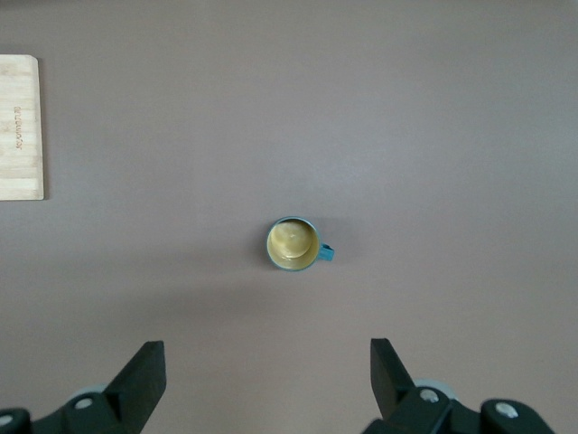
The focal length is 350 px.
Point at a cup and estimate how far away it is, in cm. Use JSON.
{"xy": [295, 246], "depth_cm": 61.5}
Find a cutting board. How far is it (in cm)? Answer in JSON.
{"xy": [21, 135], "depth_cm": 58.4}
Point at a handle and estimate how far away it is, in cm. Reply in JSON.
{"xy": [326, 252], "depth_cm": 59.4}
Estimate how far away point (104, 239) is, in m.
0.61
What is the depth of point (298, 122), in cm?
60.8
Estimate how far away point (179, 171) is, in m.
0.61
